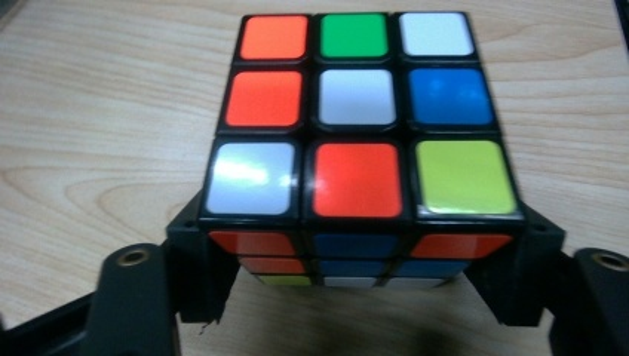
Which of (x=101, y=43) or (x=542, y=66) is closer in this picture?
(x=542, y=66)

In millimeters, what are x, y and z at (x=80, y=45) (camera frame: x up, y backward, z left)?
(69, -166, 121)

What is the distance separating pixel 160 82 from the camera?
0.492ft

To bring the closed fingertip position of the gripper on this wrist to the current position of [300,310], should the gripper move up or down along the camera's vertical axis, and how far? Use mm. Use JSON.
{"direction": "down", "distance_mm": 35}

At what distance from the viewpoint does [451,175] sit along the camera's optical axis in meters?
0.055

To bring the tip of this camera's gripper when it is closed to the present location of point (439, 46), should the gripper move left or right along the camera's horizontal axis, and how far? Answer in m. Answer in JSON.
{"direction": "right", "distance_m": 0.017}

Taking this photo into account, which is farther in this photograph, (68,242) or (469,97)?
(68,242)

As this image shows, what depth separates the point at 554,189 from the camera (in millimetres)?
115

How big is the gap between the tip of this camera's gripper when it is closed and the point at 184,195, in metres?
0.058

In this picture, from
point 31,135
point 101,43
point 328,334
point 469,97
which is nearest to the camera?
point 469,97

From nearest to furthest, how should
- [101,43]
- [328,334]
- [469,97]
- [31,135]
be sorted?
[469,97]
[328,334]
[31,135]
[101,43]

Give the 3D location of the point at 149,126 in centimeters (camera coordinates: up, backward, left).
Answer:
(2.2, -13.8, 7.1)

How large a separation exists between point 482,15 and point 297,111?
0.483 ft

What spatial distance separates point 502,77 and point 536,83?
1.4cm

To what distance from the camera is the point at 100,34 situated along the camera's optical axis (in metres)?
0.169

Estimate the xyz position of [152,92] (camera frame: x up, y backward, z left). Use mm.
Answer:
(39, -147, 74)

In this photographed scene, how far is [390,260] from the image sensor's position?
67mm

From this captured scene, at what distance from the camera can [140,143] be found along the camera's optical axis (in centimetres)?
13.4

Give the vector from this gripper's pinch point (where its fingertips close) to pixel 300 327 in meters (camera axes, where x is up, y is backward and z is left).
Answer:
(-0.039, 0.014, 0.013)

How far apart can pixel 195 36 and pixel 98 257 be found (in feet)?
0.372

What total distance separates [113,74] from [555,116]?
0.197m

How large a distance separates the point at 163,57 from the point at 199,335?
12.9cm

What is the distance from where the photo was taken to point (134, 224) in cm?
11.8

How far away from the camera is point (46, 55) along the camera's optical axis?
0.164 metres

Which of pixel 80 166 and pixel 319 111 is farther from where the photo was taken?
pixel 80 166

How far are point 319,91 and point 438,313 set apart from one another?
0.254 feet

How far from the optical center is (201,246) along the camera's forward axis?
0.201ft
